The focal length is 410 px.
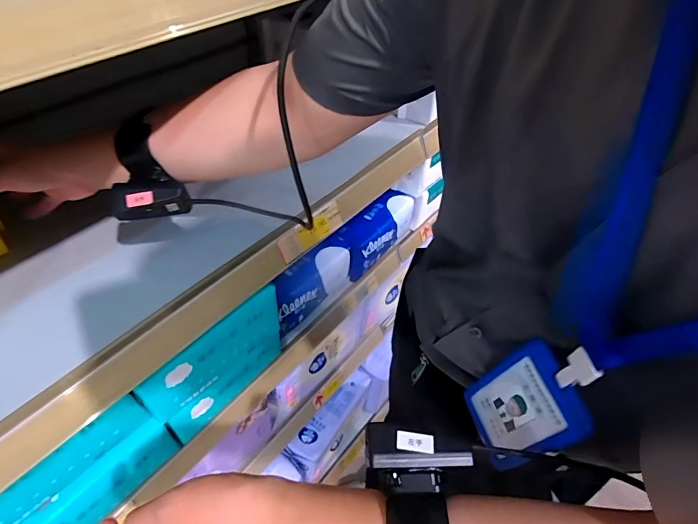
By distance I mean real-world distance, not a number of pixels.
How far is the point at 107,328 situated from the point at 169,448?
0.731 ft

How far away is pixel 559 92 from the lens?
201 mm

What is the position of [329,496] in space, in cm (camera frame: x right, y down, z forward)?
(-1.3, 14.7, 25.6)

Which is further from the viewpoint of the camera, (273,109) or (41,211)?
(41,211)

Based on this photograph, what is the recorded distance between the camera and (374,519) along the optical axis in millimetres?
240

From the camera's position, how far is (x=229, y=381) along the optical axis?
1.916 ft

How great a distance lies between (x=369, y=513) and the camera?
0.24 meters

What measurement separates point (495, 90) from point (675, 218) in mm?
107

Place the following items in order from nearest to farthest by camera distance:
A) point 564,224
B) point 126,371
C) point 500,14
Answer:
point 500,14
point 564,224
point 126,371

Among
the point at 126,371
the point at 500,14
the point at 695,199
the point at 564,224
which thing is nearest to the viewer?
the point at 695,199

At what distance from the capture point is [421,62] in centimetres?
28.7

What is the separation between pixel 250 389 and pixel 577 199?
58.0 centimetres

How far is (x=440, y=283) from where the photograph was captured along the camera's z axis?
39.5 cm

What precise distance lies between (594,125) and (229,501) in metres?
0.29

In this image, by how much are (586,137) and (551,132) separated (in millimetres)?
17

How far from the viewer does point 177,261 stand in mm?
487

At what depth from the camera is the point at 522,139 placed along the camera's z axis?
8.95 inches

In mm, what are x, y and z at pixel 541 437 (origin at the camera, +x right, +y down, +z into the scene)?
(138, 126, 300)

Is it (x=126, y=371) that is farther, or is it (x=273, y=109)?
(x=126, y=371)

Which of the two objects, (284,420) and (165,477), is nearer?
(165,477)

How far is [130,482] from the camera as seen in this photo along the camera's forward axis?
1.669 ft

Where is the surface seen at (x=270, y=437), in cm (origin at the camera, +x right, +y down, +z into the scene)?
(-17.7, 39.0, 89.9)

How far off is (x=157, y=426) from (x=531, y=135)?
0.53 meters
